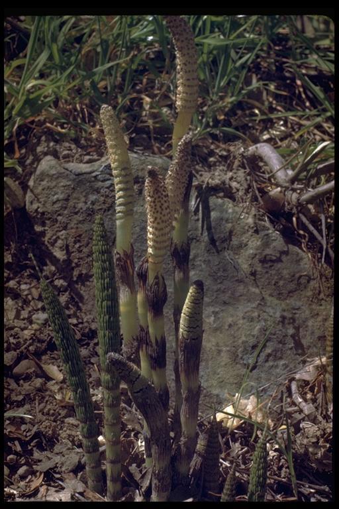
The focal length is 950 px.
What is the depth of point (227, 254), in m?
1.30
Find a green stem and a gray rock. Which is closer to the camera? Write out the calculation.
Green stem: at (106, 346), depth: about 98.9 cm
Gray rock: at (225, 270), depth: about 129.3 cm
Depths: 98.9 < 129.3
Closer to the camera: green stem
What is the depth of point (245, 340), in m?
1.23
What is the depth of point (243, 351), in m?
1.23
